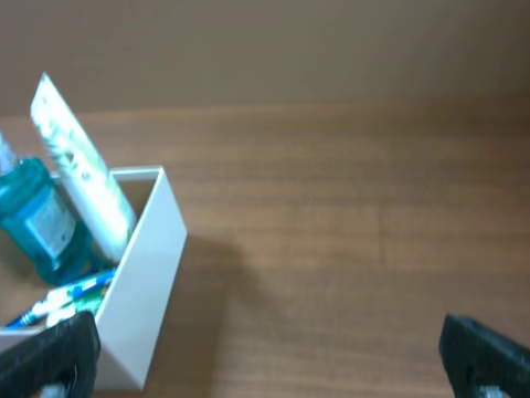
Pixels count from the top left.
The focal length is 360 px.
How far would my fingertips travel in a straight line to get to the bottle located at (22, 206)? Answer in a sentence.
The bottle located at (22, 206) is 336 mm away.

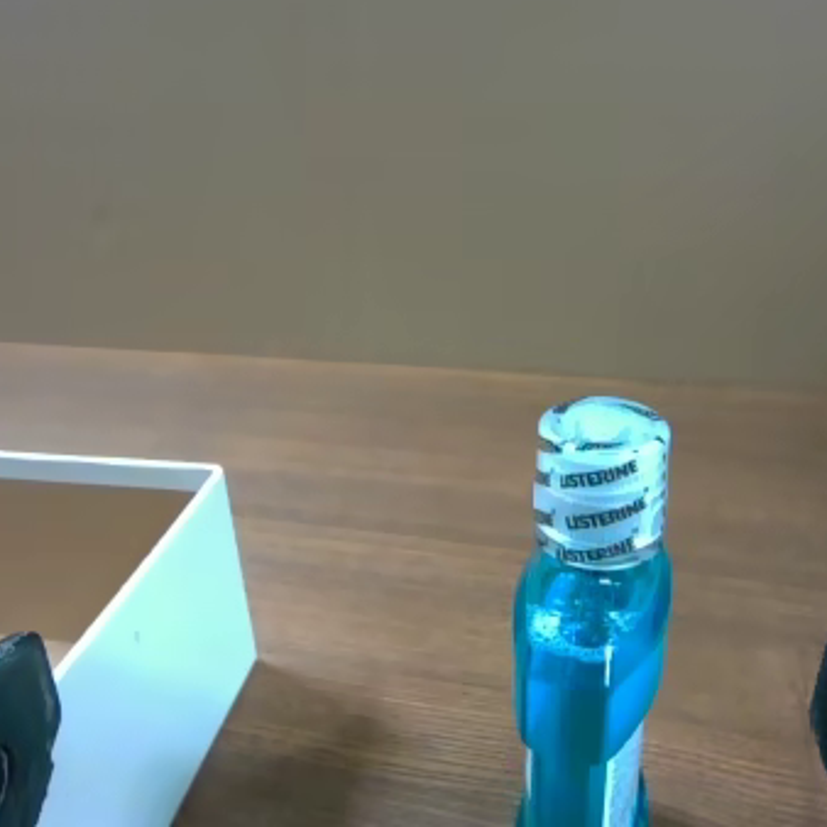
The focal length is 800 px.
How far would my fingertips travel in a straight line to get to the bottle located at (590, 617)? Answer in a sentence.
The bottle located at (590, 617) is 97 mm away.

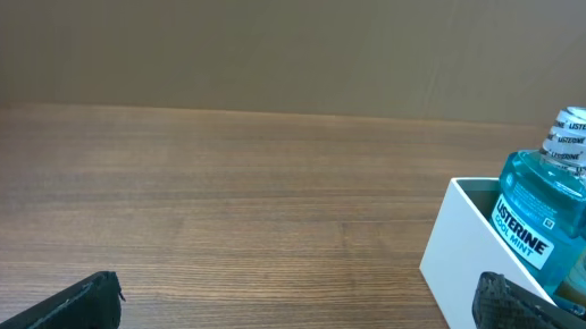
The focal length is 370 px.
How far would my fingertips travel in a straight line to get to the bottle located at (552, 216)? Answer in a sentence.
The bottle located at (552, 216) is 212 mm away.

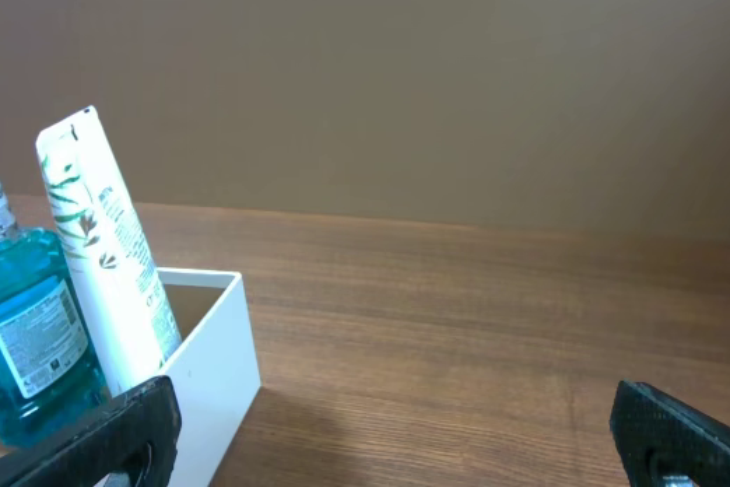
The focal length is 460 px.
How far would my fingertips travel in a straight line to get to the bottle located at (27, 342)? Answer in a sentence.
The bottle located at (27, 342) is 294 mm away.

